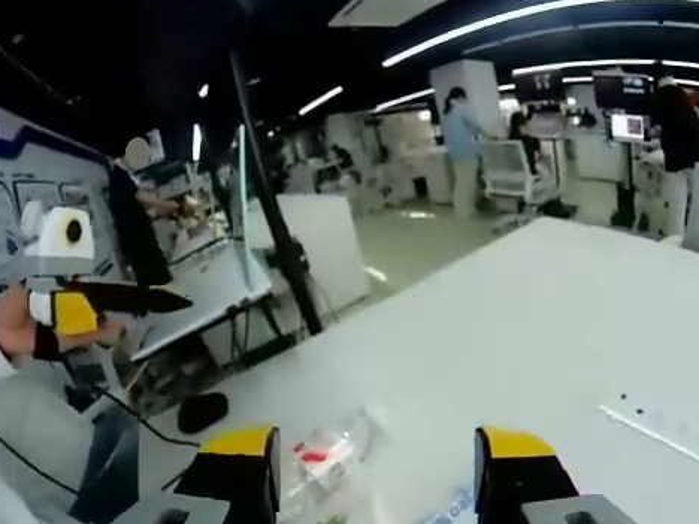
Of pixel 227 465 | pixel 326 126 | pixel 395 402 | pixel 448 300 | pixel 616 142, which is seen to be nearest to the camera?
pixel 227 465

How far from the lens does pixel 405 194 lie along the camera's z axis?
182.14 inches

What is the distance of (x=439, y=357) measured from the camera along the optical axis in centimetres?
44.1

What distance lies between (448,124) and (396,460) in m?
3.512

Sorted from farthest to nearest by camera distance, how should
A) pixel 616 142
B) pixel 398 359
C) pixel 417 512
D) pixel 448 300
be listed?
1. pixel 616 142
2. pixel 448 300
3. pixel 398 359
4. pixel 417 512

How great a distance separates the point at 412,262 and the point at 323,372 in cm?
229.4

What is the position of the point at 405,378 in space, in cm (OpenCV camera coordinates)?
(7.9, 16.5, 42.1)

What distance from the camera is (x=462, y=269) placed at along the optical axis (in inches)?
27.06

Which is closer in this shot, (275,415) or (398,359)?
(275,415)

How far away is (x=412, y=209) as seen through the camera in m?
4.339

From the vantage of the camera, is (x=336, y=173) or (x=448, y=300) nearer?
(x=448, y=300)

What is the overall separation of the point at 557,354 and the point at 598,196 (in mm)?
4235

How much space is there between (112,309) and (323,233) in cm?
180.4

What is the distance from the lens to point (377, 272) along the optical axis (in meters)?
2.674

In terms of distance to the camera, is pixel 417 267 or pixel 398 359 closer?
pixel 398 359

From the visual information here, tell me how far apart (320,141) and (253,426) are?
5190mm

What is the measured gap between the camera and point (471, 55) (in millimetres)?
4160

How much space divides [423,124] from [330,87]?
167.5 cm

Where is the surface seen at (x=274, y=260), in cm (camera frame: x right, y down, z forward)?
(-15.3, -0.4, 62.9)

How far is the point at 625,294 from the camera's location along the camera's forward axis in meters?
0.415

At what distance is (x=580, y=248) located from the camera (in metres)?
0.619

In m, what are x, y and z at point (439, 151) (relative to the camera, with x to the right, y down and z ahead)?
(1.176, -1.489, 3.907)

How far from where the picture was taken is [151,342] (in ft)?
1.348
